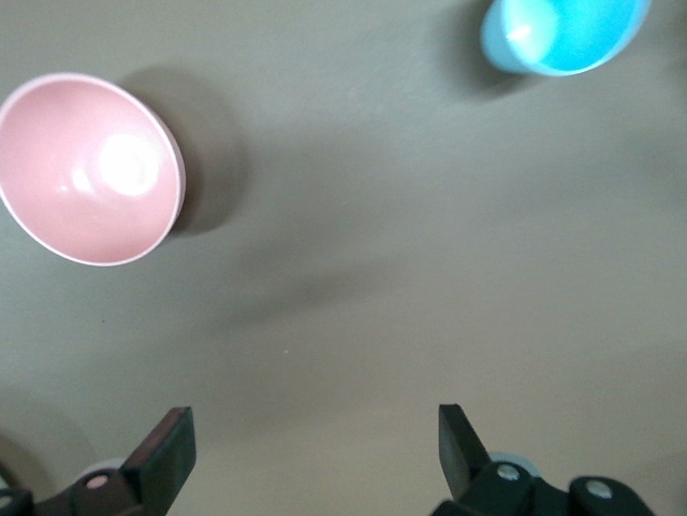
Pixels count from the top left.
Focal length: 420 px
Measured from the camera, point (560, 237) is 36.0 cm away.
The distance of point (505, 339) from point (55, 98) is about 42.2 cm.
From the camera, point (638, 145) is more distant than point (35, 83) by 4.5 cm.
